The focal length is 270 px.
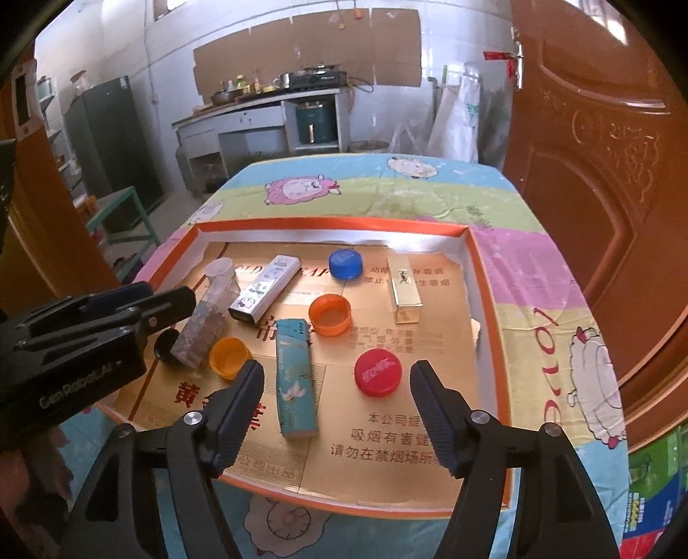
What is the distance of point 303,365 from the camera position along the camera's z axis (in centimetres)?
16.3

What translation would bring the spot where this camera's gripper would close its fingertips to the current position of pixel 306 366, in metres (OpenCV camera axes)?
(-0.022, 0.009, 0.034)

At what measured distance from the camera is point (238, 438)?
0.260 feet

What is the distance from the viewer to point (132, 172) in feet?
5.634

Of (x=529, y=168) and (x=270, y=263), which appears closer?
(x=270, y=263)

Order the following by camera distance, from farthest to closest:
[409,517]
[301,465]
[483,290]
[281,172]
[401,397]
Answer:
[281,172]
[483,290]
[401,397]
[301,465]
[409,517]

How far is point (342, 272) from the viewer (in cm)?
22.5

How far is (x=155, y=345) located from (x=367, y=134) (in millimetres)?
1952

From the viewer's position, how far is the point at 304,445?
0.139m

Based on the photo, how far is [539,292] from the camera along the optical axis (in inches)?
8.03

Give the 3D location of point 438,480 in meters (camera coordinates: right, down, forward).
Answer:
(0.057, 0.106, 0.116)

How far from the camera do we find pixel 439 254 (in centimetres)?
23.5

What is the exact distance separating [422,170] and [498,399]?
1.295ft

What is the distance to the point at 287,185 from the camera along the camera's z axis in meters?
0.395

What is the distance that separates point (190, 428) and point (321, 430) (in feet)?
0.314

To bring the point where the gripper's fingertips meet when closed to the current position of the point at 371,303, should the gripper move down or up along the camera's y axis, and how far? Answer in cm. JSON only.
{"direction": "up", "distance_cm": 3.0}

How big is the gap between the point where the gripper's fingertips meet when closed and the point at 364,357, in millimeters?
33

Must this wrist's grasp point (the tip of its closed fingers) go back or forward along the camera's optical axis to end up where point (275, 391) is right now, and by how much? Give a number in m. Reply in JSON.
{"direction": "forward", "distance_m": 0.025}

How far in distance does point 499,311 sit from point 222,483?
0.242m

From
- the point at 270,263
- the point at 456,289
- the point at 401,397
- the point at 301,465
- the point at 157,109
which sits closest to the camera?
the point at 301,465

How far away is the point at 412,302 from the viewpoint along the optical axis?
17.6 centimetres

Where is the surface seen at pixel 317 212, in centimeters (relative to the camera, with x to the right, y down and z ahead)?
(-2.7, -10.3, 32.3)

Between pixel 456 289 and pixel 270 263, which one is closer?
pixel 456 289

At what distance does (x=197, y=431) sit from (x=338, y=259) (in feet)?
0.596

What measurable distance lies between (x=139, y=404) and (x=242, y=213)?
11.05 inches

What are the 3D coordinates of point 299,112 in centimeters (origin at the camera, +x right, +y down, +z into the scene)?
(-24.2, -112.4, 134.4)
